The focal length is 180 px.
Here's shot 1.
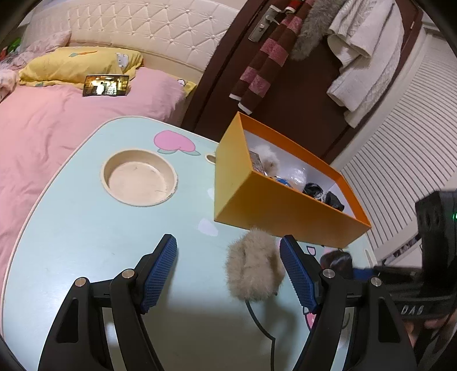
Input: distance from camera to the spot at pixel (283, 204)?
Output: 145mm
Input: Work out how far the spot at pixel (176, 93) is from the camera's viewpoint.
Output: 563mm
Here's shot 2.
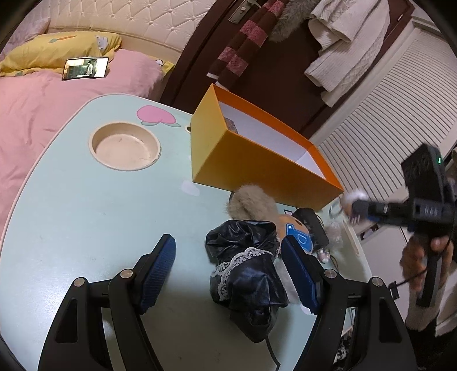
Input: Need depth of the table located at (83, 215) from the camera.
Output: 95mm
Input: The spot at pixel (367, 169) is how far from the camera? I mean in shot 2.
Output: 632mm
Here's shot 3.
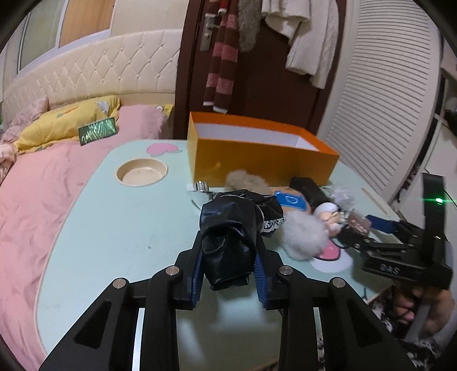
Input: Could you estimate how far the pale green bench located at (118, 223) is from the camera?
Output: 156mm
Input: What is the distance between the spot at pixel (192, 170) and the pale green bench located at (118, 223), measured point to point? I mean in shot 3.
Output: 109mm
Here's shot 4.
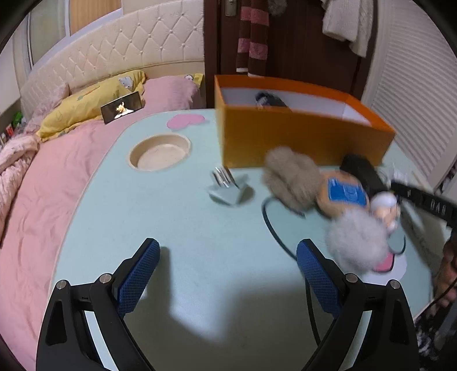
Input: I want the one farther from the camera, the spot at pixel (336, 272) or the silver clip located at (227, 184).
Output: The silver clip located at (227, 184)
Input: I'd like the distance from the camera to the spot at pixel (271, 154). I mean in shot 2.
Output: 161mm
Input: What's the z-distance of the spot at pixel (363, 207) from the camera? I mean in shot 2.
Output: 179mm
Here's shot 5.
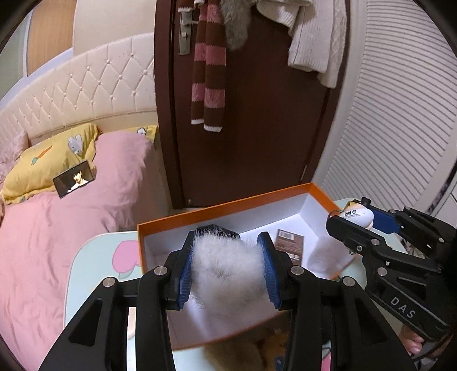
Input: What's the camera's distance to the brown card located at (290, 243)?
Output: 211mm
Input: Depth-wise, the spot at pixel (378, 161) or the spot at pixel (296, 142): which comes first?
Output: The spot at pixel (378, 161)
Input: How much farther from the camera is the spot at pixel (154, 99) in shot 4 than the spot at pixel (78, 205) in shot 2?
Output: 463mm
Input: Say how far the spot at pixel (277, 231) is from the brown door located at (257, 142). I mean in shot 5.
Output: 603mm
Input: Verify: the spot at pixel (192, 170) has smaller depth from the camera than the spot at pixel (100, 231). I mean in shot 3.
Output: No
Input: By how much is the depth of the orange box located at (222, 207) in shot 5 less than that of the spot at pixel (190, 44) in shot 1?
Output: 453mm
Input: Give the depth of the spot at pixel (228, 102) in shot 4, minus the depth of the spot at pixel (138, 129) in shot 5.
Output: -408mm
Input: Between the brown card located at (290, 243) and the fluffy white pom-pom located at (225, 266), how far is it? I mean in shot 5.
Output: 145mm
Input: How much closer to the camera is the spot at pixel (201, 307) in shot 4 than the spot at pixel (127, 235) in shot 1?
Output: 21mm
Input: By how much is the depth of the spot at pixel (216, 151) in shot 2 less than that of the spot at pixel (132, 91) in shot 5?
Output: 413mm
